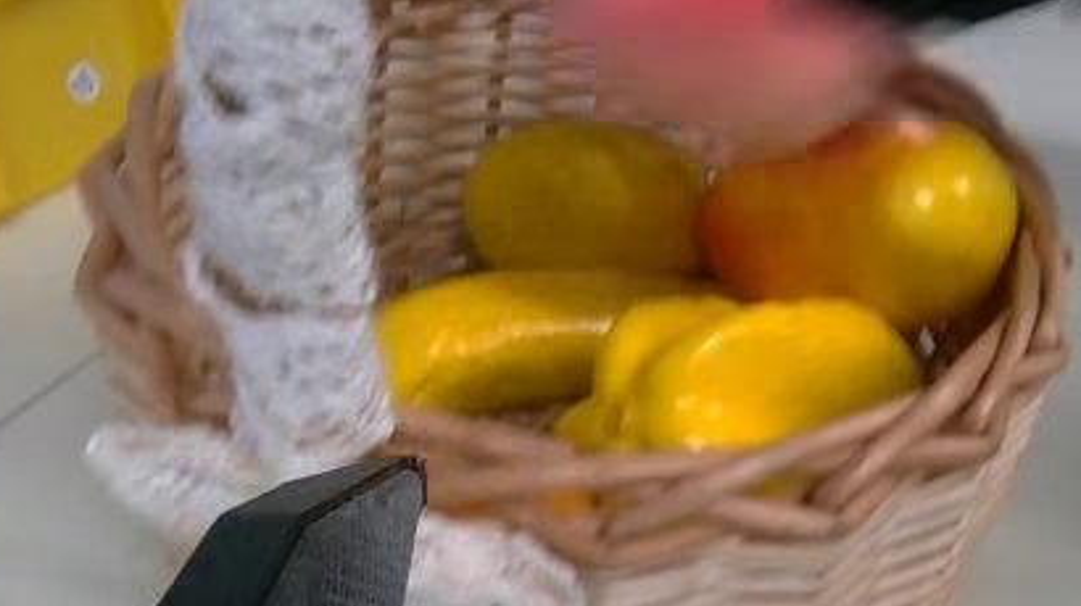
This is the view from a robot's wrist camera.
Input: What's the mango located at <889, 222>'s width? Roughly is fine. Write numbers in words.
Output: Four centimetres.
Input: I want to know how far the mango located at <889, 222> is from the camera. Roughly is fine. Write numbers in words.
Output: Twenty-one centimetres.
